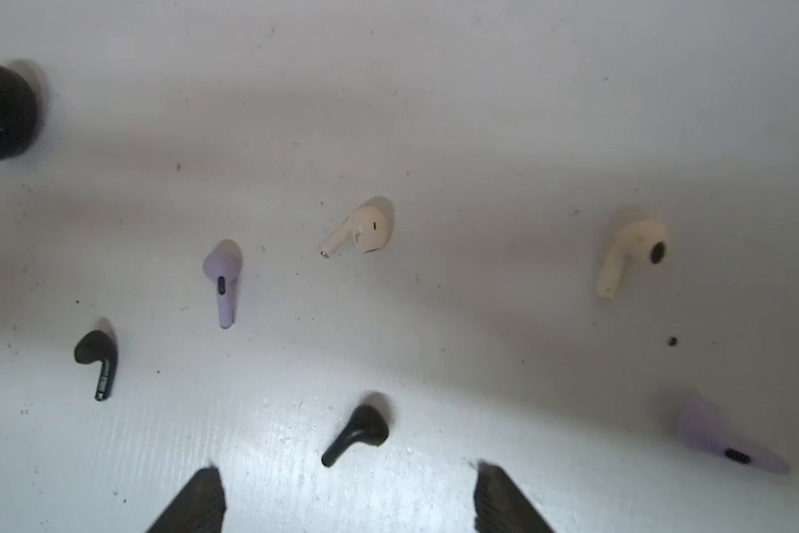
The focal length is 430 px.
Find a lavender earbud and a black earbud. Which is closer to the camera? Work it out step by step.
Lavender earbud: at (702, 432), depth ≈ 14.4 cm
Black earbud: at (96, 346), depth ≈ 21.0 cm
Comparison: 14.4 < 21.0
Closer to the camera: lavender earbud
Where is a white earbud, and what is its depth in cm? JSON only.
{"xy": [642, 239], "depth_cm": 14.8}
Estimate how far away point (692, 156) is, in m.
0.156
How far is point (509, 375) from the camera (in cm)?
16.7
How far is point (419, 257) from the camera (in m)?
0.180
